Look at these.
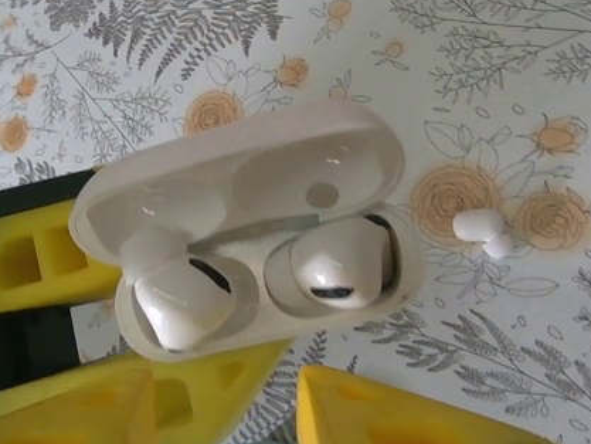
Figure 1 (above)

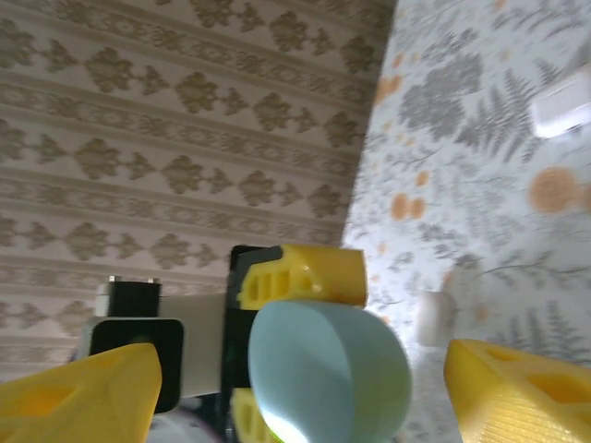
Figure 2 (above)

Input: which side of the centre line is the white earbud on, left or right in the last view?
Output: right
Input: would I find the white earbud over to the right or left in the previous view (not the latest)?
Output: left
